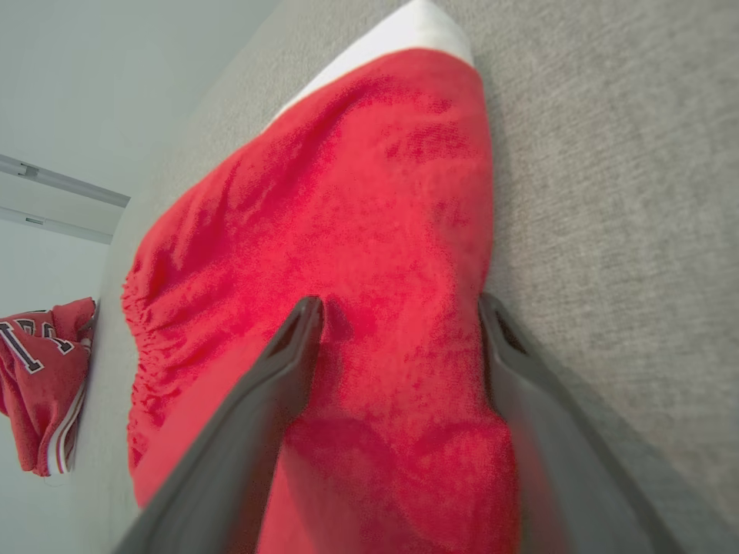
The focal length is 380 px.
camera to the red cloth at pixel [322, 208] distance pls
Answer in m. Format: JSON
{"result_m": 0.126}
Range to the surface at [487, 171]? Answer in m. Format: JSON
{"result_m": 0.095}
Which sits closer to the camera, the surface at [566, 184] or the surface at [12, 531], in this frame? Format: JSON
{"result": "surface at [566, 184]"}
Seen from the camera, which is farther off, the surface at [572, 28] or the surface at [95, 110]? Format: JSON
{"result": "surface at [95, 110]"}
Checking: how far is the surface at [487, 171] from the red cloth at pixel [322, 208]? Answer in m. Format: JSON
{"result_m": 0.055}
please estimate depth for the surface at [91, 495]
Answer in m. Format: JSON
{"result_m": 0.330}
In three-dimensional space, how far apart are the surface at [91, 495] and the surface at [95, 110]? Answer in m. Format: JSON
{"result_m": 0.649}
